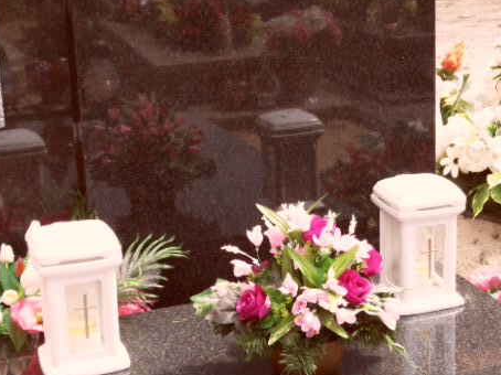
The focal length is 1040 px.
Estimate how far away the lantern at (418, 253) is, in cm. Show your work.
Opposite edges: (416, 174), (432, 314)
Real span ≈ 29.5 cm
Span in the image = sqrt((432 - 416)^2 + (314 - 174)^2) = 141 px
Distance from the camera = focal length * real span / span in the image = 1040 * 29.5 / 141 = 217.6 cm
